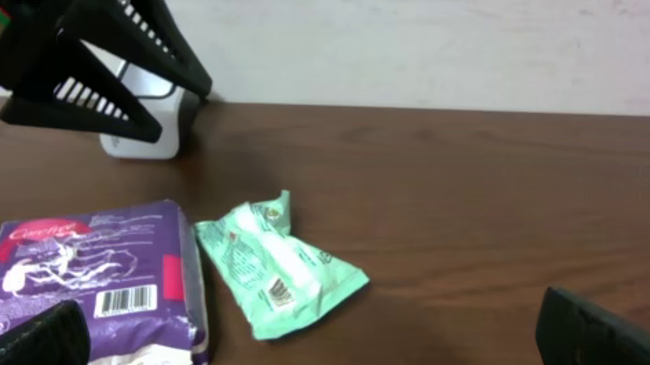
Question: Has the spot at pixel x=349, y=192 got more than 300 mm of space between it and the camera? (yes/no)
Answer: Yes

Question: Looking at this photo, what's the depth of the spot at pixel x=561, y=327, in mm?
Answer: Around 91 mm

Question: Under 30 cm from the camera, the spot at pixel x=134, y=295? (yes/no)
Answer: Yes

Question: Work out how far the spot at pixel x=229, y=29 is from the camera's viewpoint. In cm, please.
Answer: Around 56.1 cm

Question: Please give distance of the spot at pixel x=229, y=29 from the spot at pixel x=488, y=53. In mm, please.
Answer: Around 327 mm

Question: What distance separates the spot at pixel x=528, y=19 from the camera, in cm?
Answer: Around 53.8 cm

